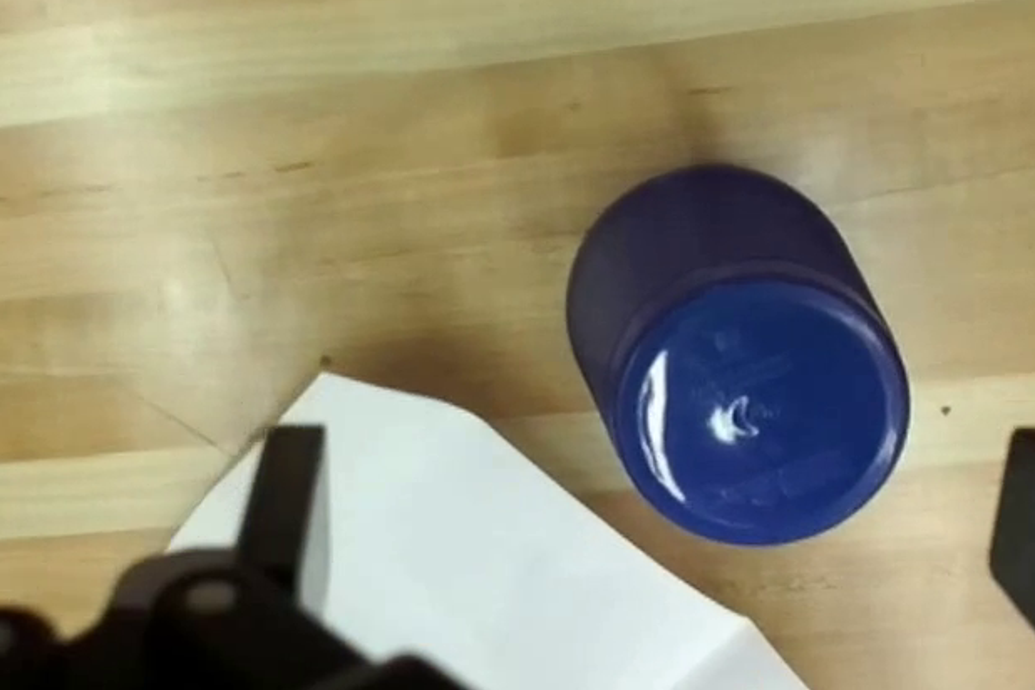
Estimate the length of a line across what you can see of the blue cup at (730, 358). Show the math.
Real span: about 5.9 cm
Endpoints: (601, 417), (871, 295)
Span in the image = sqrt((871 - 601)^2 + (417 - 295)^2) = 296 px
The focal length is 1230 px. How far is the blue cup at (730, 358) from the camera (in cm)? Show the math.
Depth = focal length * real span / span in the image = 1230 * 5.9 / 296 = 24.5 cm
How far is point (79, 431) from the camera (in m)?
0.38
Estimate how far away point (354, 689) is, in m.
0.09
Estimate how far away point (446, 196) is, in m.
0.35
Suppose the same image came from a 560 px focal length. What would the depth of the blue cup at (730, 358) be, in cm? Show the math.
Depth = focal length * real span / span in the image = 560 * 5.9 / 296 = 11.2 cm
